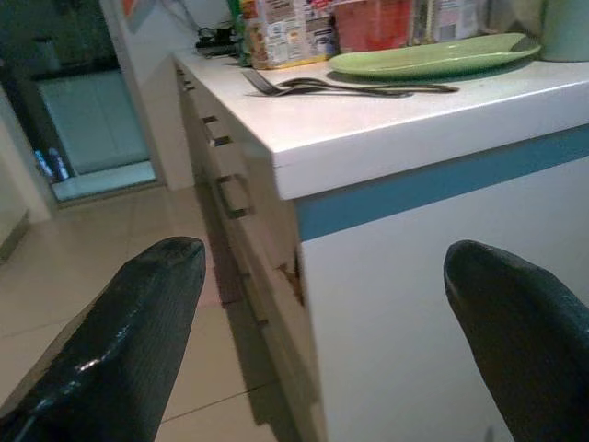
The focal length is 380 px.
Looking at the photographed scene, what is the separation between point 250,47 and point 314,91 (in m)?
0.323

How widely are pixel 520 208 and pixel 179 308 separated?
353 millimetres

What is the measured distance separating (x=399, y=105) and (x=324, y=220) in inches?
4.22

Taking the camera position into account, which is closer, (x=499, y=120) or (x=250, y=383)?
(x=499, y=120)

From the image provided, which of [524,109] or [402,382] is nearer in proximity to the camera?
[524,109]

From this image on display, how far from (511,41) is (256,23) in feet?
1.219

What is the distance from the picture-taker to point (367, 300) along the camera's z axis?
0.330m

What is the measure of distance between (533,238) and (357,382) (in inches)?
9.04

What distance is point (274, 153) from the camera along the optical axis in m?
0.226

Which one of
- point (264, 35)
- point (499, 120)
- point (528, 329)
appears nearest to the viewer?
point (528, 329)

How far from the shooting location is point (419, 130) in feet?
0.816

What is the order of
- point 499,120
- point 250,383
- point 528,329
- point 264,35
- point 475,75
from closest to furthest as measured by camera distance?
point 528,329 < point 499,120 < point 475,75 < point 264,35 < point 250,383

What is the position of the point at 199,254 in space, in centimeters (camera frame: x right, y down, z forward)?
(-2.6, 0.9, 9.7)

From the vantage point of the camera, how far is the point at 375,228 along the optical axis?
29.5 centimetres

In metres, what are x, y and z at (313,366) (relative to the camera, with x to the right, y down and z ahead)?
(0.015, 0.143, 0.367)

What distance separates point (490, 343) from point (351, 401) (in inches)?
13.80

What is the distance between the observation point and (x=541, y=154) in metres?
0.322

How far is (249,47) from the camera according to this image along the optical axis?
0.647 m

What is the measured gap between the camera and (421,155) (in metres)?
0.257

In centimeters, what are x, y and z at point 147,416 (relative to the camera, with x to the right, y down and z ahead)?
(-2.8, 3.6, 6.9)

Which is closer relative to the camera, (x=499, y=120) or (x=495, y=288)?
(x=495, y=288)

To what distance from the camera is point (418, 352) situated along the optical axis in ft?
1.286

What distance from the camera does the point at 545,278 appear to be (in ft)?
0.238
